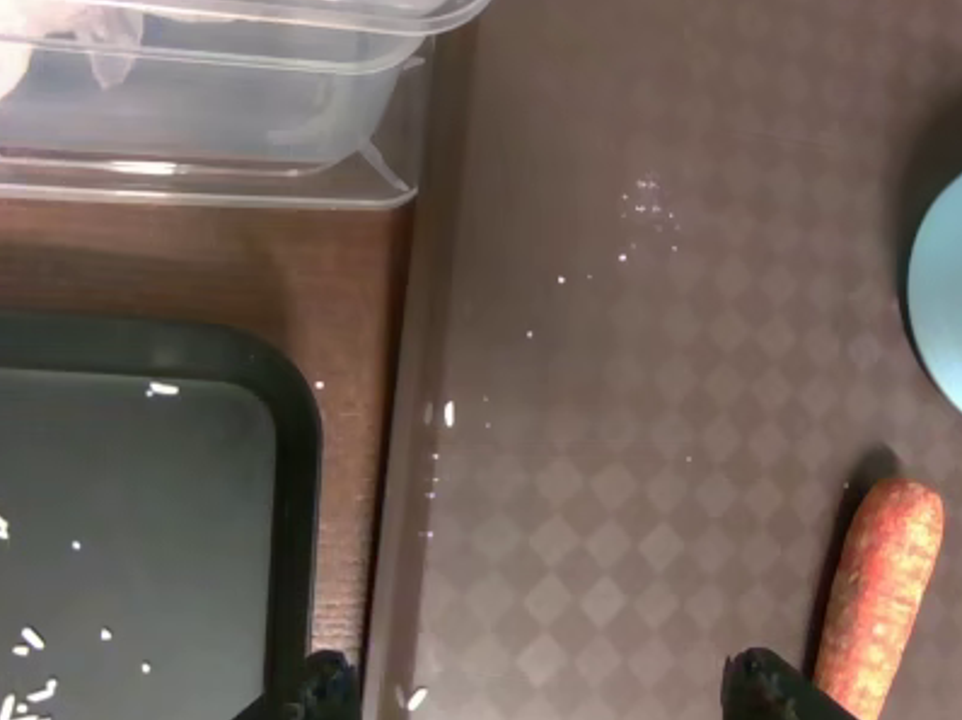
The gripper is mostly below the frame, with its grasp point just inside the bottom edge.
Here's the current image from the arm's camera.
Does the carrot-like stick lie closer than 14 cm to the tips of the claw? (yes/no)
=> No.
